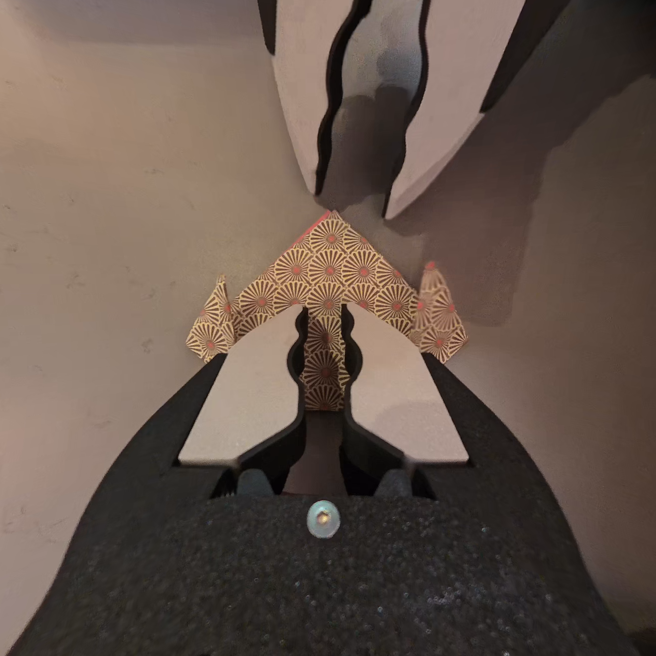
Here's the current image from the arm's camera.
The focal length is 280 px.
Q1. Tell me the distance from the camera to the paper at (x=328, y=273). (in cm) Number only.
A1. 14.9

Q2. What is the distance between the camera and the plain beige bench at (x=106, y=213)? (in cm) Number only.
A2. 15.7

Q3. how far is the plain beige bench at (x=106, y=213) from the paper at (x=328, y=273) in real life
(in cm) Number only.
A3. 13.2

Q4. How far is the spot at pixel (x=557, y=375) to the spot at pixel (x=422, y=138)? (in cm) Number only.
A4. 13.0

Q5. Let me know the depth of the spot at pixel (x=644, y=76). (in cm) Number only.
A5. 15.7

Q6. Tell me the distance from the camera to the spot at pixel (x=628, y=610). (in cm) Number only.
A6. 12.5

